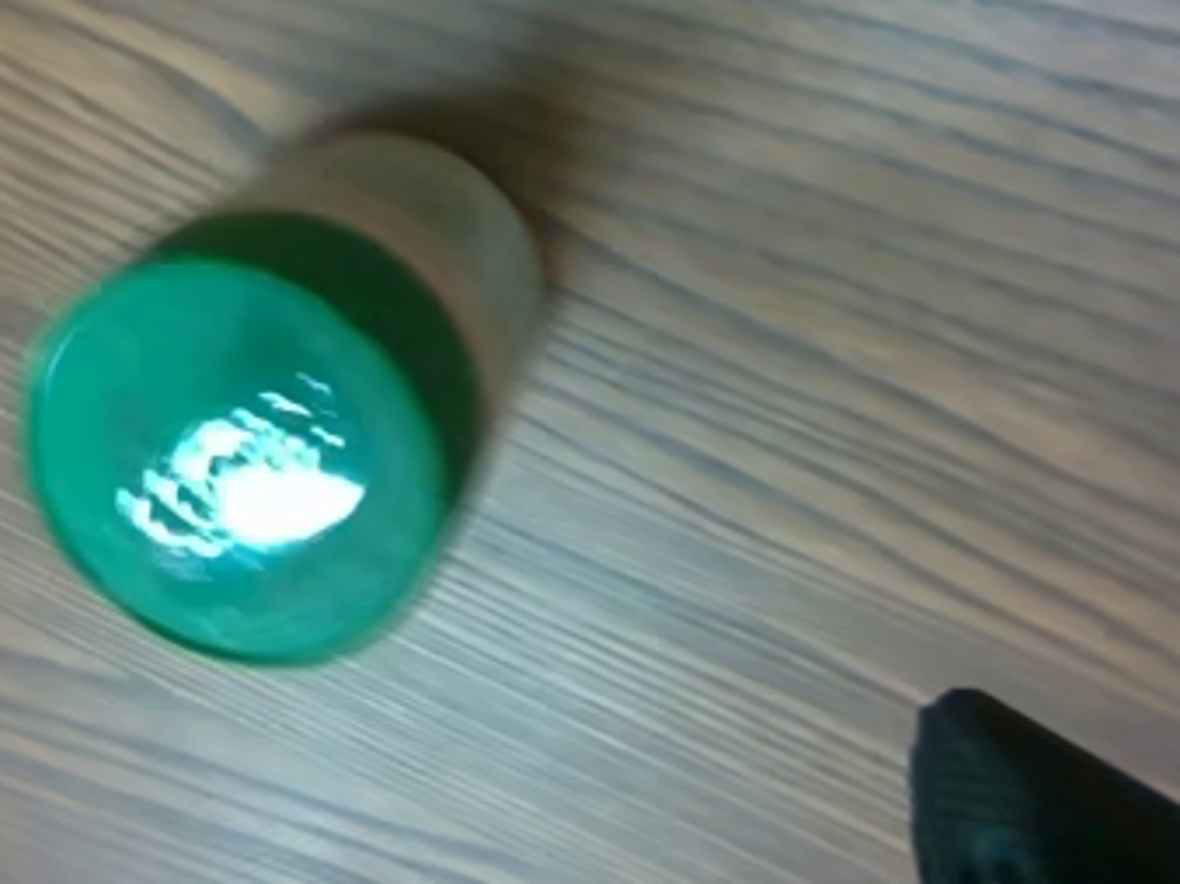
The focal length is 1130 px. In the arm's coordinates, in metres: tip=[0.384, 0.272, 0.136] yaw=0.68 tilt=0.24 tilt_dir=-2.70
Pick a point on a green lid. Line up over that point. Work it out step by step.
Green lid: at (252, 415)
Where the gripper would land: (595, 256)
Offset right in the picture ≈ -0.037 m
Offset up in the picture ≈ 0.003 m
Picture right, in the arm's axes = (cos(yaw), sin(yaw)) = (cos(0.68), sin(0.68)) = (0.778, 0.629)
Picture up, in the arm's axes = (-sin(yaw), cos(yaw)) = (-0.629, 0.778)
Move = offset right · picture right + offset up · picture up = -0.037 · (0.778, 0.629) + 0.003 · (-0.629, 0.778) = (-0.031, -0.021) m
Target = tip + move = (0.384, 0.272) + (-0.031, -0.021) = (0.353, 0.251) m
Length of the move = √((-0.031)² + (-0.021)²) = 0.037 m
Lined up to begin with (within 0.02 m)? 0.037 ≥ 0.02, so no
